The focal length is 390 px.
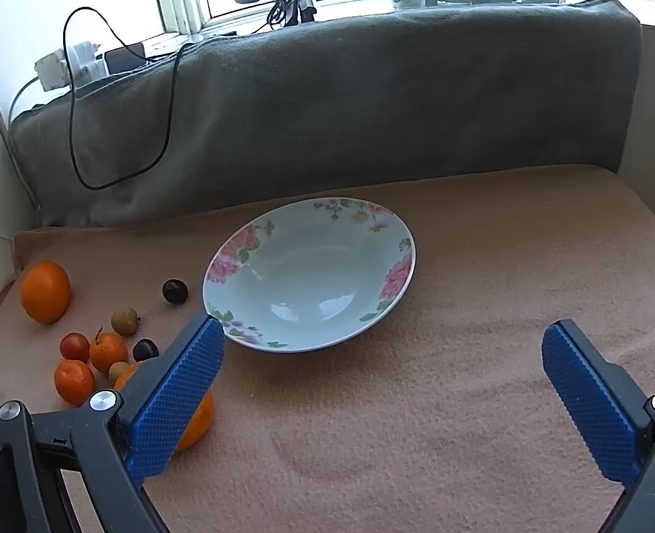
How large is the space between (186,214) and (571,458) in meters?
0.444

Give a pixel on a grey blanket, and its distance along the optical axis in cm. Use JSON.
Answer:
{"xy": [329, 109], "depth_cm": 34.5}

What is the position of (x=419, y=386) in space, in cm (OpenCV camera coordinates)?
(5.8, 8.0, 24.0)

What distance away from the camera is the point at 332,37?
0.996ft

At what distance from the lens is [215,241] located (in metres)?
0.411

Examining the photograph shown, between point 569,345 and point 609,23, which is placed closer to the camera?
point 569,345

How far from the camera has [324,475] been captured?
207 millimetres

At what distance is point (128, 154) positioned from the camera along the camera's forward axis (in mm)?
396

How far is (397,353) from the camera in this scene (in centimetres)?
26.5

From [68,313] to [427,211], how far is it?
0.421m

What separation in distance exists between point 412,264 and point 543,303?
0.106 m

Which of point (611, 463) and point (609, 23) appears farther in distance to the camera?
point (609, 23)

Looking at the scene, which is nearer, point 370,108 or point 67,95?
point 370,108

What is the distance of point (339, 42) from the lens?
30.4 centimetres

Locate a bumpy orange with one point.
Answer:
(197, 421)

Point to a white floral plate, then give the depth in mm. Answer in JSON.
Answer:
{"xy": [310, 275], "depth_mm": 340}

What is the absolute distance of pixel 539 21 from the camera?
0.864ft

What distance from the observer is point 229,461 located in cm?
22.4

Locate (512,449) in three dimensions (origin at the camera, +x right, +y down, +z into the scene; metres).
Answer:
(0.101, 0.110, 0.187)

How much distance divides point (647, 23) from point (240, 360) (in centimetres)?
51.5
